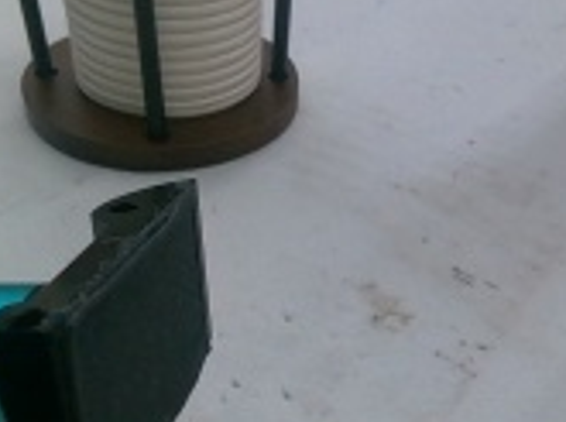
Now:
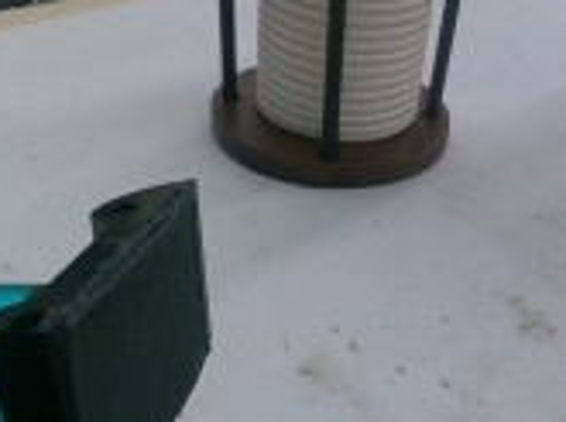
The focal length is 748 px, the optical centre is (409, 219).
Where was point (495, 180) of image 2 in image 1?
[350, 146]
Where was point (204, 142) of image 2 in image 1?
[16, 128]
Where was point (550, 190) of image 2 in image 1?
[410, 153]
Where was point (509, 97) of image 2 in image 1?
[369, 49]
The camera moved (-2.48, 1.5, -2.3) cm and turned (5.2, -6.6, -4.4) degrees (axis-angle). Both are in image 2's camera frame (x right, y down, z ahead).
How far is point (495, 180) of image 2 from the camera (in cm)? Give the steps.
Same point in image 1: (350, 146)
Lens distortion: small
Corrected for the turn = (350, 146) rotated by (-5.2, 6.6, 4.4) degrees = (439, 213)
Shift in x = 439 - 495 = -56 px
Pixels from centre = 439 - 409 = 30 px
Depth = (focal length * move right - pixels from centre * move ahead) / shift = (748 * (-2.48) - 30 * (-2.3)) / (-56) = (-1855.04 - (-69)) / (-56) = -1786.04 / (-56) = 31.9 cm
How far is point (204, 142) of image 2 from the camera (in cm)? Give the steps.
Same point in image 1: (16, 128)
Lens distortion: small
Corrected for the turn = (16, 128) rotated by (-5.2, 6.6, 4.4) degrees = (128, 174)
Shift in x = 128 - 204 = -76 px
Pixels from centre = 128 - 409 = -281 px
Depth = (focal length * move right - pixels from centre * move ahead) / shift = (748 * (-2.48) - (-281) * (-2.3)) / (-76) = (-1855.04 - 646.3) / (-76) = -2501.34 / (-76) = 32.9 cm
